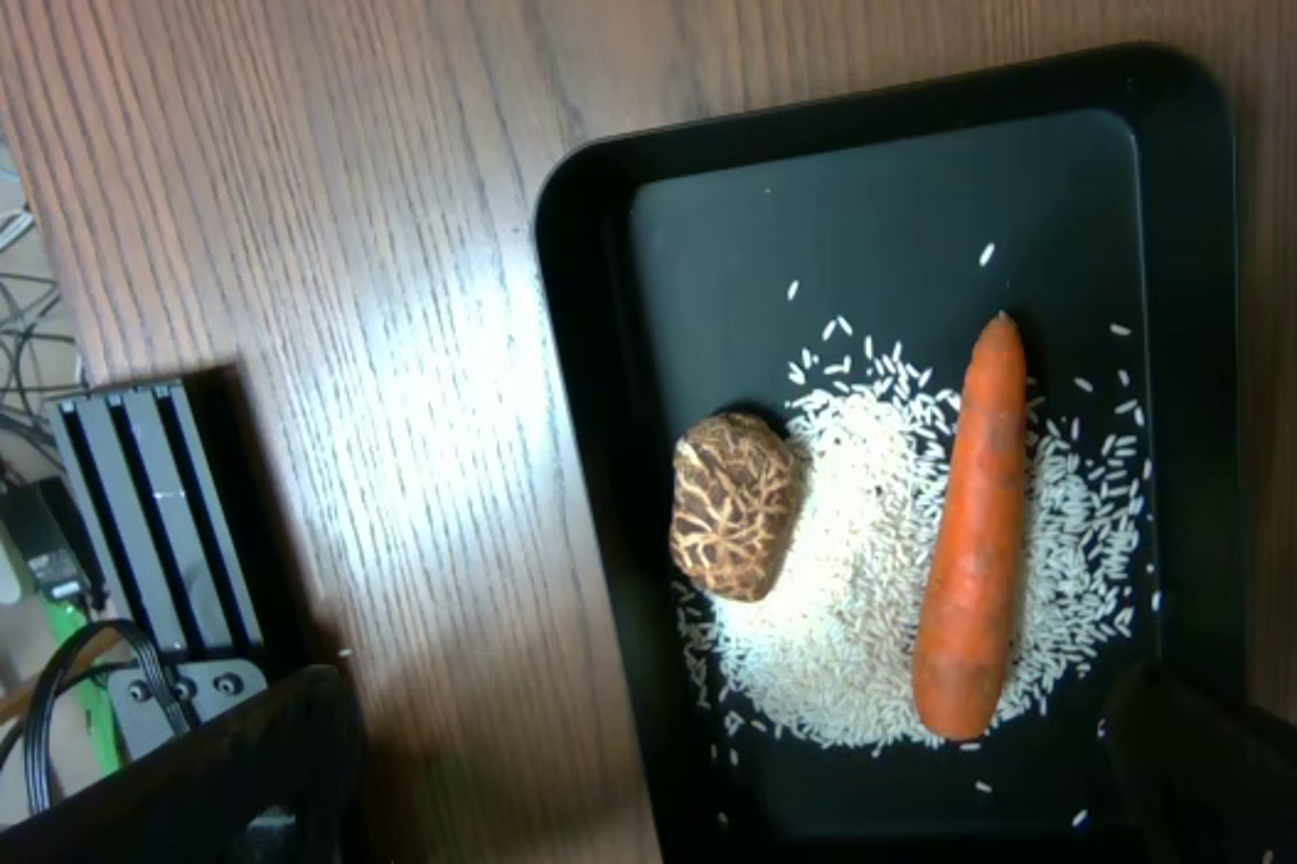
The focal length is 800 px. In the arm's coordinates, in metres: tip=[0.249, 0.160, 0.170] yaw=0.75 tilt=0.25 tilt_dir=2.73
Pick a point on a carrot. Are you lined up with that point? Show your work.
Carrot: pixel (965, 614)
Spot straight below the gripper: (786, 407)
Offset right in the image: about 0.059 m
Offset up in the image: about -0.059 m
Image right, in the arm's axes = (cos(yaw), sin(yaw)) = (cos(0.75), sin(0.75)) = (0.732, 0.682)
Image up, in the arm's axes = (-sin(yaw), cos(yaw)) = (-0.682, 0.732)
Move = offset right * image right + offset up * image up = 0.059 * (0.732, 0.682) + (-0.059) * (-0.682, 0.732) = (0.083, -0.003) m
New position = tip + move = (0.249, 0.160) + (0.083, -0.003) = (0.332, 0.157) m
Distance to move = sqrt(0.083^2 + (-0.003)^2) = 0.083 m
Lined up (within 0.02 m)? 0.083 >= 0.02, so no
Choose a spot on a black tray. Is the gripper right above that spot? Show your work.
Black tray: pixel (1054, 158)
Spot straight below the gripper: (786, 407)
Offset right in the image: about 0.079 m
Offset up in the image: about 0.078 m
Image right, in the arm's axes = (cos(yaw), sin(yaw)) = (cos(0.75), sin(0.75)) = (0.732, 0.682)
Image up, in the arm's axes = (-sin(yaw), cos(yaw)) = (-0.682, 0.732)
Move = offset right * image right + offset up * image up = 0.079 * (0.732, 0.682) + 0.078 * (-0.682, 0.732) = (0.005, 0.111) m
New position = tip + move = (0.249, 0.160) + (0.005, 0.111) = (0.254, 0.271) m
Distance to move = sqrt(0.005^2 + 0.111^2) = 0.111 m
Lined up (within 0.02 m)? 0.111 >= 0.02, so no
